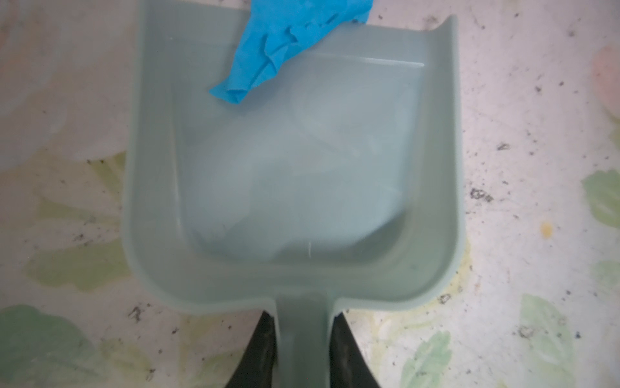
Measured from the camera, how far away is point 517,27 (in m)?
0.112

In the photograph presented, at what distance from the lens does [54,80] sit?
0.088m

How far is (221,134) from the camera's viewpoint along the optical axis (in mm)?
94

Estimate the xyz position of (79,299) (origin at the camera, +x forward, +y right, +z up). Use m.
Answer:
(0.090, -0.092, -0.044)

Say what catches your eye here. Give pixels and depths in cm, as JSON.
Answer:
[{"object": "blue scrap", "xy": [284, 44], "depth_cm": 9.0}, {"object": "dustpan", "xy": [302, 188], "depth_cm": 9.8}]

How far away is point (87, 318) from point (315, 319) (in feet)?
0.313

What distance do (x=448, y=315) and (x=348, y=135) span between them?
0.325 feet

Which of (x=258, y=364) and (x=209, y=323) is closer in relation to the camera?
(x=258, y=364)

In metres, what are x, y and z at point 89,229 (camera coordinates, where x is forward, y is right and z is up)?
(0.090, -0.088, -0.016)

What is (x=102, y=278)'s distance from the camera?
91 mm

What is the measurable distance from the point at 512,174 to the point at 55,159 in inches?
8.29

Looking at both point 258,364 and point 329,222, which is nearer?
point 258,364

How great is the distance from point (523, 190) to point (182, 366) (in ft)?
0.602

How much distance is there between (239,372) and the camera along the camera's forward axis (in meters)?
0.064

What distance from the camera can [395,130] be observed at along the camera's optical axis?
0.103 meters

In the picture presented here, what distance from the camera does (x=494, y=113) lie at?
11.1 cm

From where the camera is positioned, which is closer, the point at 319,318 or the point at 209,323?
the point at 319,318

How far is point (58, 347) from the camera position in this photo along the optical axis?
0.294ft
